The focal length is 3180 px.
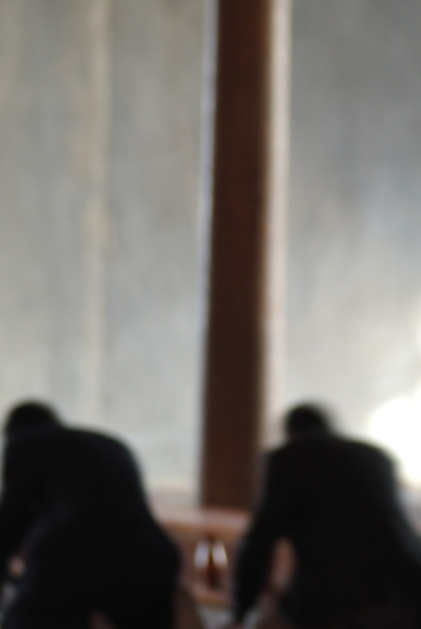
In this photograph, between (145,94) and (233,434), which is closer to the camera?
(233,434)

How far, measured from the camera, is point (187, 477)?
26.6m

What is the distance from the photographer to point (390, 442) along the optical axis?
29.4m

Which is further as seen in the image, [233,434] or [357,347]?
[357,347]

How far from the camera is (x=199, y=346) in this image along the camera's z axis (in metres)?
17.0

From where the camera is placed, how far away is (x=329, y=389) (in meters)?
28.8

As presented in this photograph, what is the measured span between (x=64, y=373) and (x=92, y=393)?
0.42 m

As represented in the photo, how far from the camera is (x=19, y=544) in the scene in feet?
38.5

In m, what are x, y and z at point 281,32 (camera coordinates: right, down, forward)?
(0.38, -1.50, 16.98)

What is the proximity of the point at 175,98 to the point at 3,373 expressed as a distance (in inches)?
124

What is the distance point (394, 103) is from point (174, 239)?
3.59 meters

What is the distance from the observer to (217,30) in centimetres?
1695

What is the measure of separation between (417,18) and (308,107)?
1.75 meters

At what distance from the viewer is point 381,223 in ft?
95.6

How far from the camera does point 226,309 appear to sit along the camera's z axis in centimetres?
1669

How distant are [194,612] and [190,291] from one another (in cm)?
1542

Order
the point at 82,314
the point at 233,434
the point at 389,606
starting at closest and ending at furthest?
the point at 389,606
the point at 233,434
the point at 82,314

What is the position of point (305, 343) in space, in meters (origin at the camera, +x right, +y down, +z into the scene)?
(0.85, 0.26, 28.43)

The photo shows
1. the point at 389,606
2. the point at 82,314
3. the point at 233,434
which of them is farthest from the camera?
the point at 82,314

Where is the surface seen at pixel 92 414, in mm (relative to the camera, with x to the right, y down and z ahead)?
(-956, 814, 25845)

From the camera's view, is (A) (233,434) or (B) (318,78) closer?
(A) (233,434)

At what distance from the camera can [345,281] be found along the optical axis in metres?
28.8

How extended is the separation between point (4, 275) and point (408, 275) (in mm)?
5700
